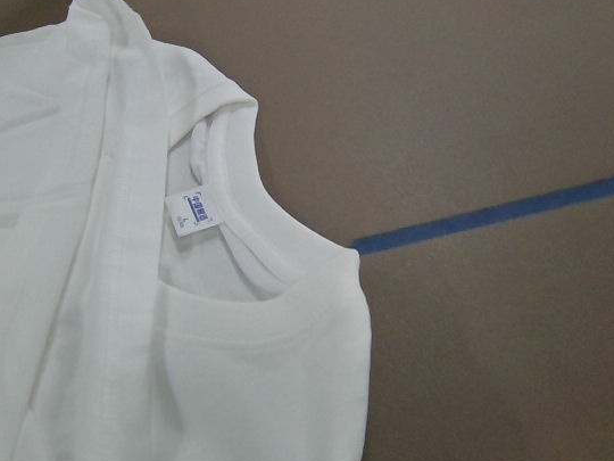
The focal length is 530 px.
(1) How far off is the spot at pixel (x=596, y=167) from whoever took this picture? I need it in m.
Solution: 0.270 m
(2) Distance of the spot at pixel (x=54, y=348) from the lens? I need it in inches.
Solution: 9.5 in
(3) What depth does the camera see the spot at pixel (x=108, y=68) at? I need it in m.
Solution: 0.352 m
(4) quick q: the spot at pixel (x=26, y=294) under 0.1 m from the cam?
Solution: No
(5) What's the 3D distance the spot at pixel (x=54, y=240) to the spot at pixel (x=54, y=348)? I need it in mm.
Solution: 62 mm
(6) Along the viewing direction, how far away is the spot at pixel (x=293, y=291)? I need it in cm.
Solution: 22.8 cm
